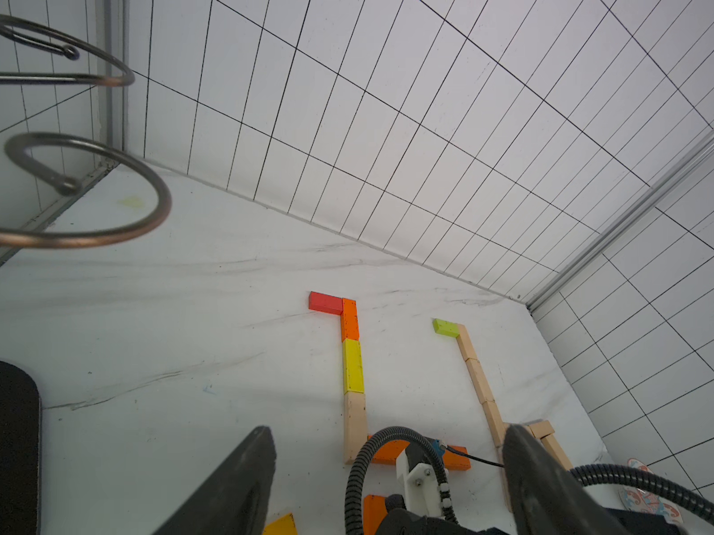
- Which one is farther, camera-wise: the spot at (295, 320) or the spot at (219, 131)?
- That's the spot at (219, 131).
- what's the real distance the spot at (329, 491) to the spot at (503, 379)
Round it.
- It comes to 0.47m.
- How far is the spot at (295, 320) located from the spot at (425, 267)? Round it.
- Close to 0.44m.
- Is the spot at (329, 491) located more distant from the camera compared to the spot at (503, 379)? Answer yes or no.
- No
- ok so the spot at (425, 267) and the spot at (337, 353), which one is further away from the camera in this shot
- The farther one is the spot at (425, 267).
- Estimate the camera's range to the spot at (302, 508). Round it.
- Close to 0.34m.
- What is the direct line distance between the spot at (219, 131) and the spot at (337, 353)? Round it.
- About 0.46m.
